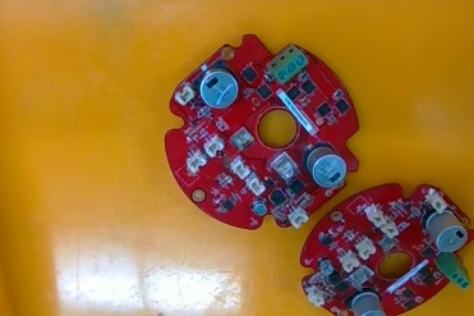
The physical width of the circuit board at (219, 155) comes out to 3.6 inches.
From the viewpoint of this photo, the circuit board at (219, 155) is 9.3 inches away.
